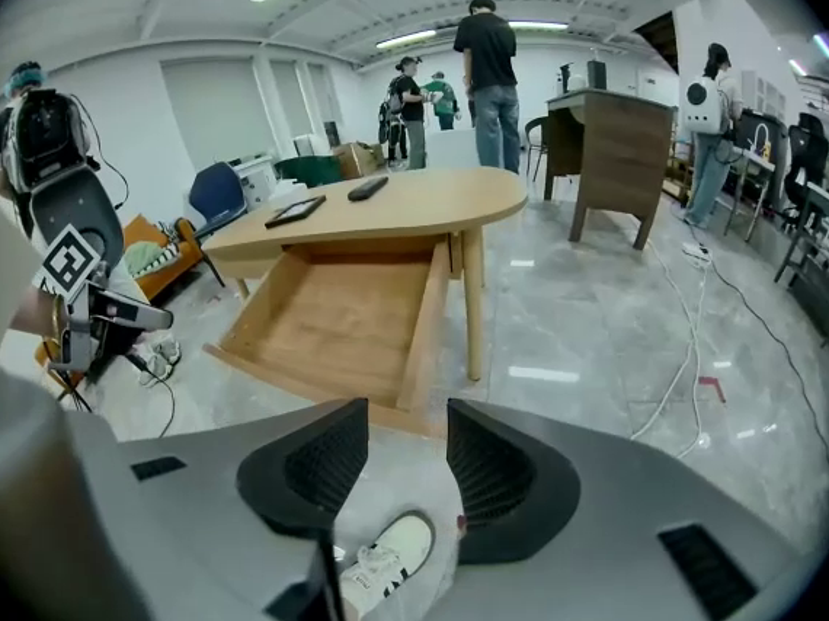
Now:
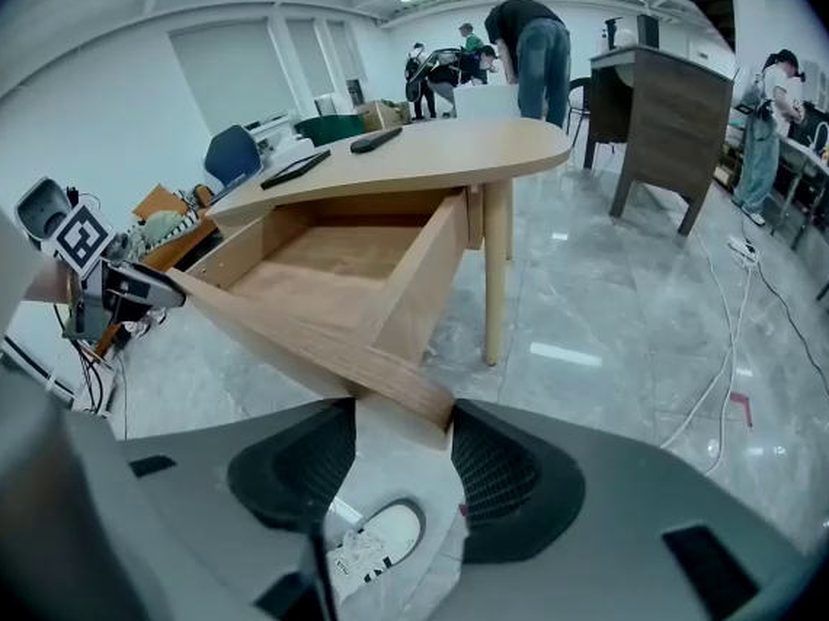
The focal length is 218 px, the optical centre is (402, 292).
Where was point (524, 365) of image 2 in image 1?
[505, 378]
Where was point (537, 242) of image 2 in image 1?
[506, 270]
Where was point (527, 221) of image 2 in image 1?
[496, 253]
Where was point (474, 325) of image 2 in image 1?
[457, 347]
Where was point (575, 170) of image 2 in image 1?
[536, 202]
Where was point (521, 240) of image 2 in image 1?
[492, 270]
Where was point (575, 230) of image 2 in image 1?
[539, 257]
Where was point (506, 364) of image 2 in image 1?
[489, 378]
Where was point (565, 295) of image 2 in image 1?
[534, 315]
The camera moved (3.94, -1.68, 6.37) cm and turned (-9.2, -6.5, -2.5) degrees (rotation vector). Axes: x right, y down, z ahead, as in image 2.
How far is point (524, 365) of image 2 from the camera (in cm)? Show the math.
In image 1: (505, 378)
Lens distortion: too large to triangulate
Depth ≈ 47.1 cm
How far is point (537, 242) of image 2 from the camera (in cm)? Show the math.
In image 1: (506, 270)
Lens distortion: too large to triangulate
Depth ≈ 75.3 cm
